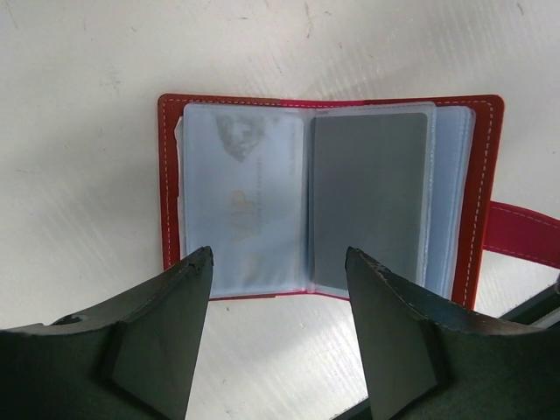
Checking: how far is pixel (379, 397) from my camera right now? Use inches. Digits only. 3.9
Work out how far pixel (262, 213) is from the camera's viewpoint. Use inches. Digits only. 6.7
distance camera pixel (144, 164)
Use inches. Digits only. 6.5
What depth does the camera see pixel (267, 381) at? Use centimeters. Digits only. 20.0
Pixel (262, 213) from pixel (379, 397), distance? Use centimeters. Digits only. 9.8
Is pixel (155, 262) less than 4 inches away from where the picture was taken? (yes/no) No
